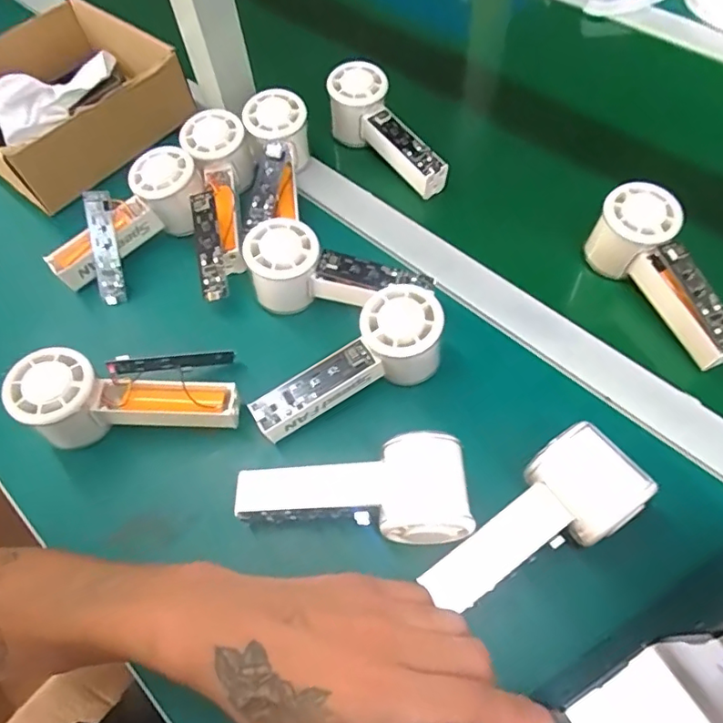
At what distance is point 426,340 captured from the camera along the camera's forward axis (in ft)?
1.215

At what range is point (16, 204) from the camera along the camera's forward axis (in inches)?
21.55

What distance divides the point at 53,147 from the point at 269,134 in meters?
0.198

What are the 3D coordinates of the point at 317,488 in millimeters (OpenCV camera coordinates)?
(-29, 82, 351)

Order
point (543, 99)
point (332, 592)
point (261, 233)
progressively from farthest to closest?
point (543, 99) → point (261, 233) → point (332, 592)

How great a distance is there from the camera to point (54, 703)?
24.52 inches

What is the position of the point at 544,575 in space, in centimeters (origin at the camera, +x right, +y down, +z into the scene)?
(13.0, 15.2, 38.5)

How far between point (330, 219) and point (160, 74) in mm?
219

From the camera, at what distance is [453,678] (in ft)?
0.825

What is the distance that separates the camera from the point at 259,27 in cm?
63.3

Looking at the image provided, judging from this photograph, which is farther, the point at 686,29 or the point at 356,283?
the point at 686,29

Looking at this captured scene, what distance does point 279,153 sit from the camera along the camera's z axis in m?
0.473

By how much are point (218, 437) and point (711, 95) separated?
76.0 centimetres

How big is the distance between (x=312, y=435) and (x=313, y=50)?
1.884 ft

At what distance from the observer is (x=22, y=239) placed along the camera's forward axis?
518 millimetres

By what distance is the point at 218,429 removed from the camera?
1.338 ft

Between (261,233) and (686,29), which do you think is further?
(686,29)

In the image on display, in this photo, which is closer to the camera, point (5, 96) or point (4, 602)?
point (4, 602)

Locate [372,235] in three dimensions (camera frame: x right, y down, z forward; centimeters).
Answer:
(1.0, -11.3, 48.8)

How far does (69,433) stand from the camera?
15.04 inches

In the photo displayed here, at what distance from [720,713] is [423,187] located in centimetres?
42.1

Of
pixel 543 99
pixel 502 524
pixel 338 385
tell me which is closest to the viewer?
pixel 502 524

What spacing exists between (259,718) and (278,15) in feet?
2.309
